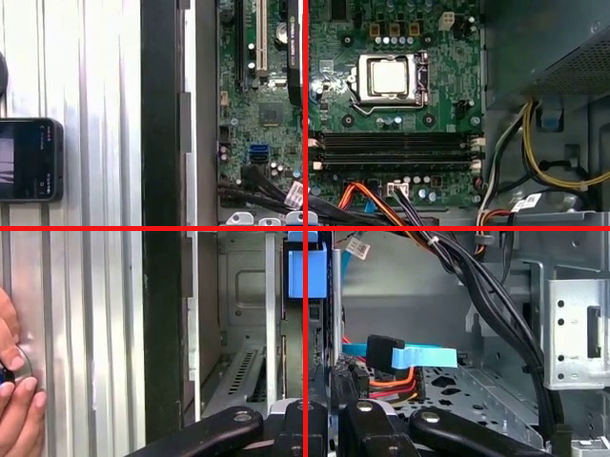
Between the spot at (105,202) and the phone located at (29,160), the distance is 7.7 centimetres.
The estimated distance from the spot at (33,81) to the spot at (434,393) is 46.3 centimetres.
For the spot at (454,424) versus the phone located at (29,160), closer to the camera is the spot at (454,424).
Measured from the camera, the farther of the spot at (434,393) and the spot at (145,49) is the spot at (434,393).
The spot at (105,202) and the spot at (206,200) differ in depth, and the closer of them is the spot at (206,200).
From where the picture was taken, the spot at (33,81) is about 36.2 centimetres away.
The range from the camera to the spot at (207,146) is 30.9 centimetres.
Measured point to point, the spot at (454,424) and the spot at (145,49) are 21.0 centimetres apart.
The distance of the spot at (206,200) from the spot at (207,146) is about 4.6 centimetres.
